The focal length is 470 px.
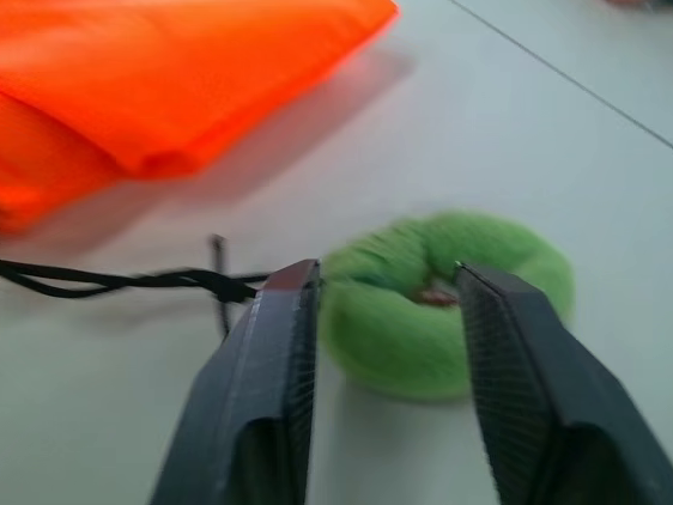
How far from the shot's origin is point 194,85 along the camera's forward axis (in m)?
0.151

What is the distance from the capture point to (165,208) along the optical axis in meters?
0.147

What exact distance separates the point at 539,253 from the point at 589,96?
0.474 feet

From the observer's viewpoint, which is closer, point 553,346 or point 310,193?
point 553,346

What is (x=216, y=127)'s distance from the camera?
15.1cm

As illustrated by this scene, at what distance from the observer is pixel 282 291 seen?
0.077m

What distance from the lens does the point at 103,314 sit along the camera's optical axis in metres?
0.123

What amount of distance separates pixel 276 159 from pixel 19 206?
0.079 m

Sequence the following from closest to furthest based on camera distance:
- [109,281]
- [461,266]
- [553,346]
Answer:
1. [553,346]
2. [461,266]
3. [109,281]

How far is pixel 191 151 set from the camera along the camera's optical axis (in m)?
0.144

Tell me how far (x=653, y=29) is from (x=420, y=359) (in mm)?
297

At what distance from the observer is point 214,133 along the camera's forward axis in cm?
15.1

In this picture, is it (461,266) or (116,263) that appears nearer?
(461,266)

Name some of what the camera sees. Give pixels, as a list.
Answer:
- fuzzy green ring [441, 297]

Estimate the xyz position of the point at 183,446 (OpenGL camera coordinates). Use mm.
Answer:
(-19, -24, -58)

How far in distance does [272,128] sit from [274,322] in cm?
12.2

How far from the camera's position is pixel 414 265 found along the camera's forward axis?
0.443 feet

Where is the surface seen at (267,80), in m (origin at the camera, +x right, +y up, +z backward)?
(-0.024, 0.061, -0.167)
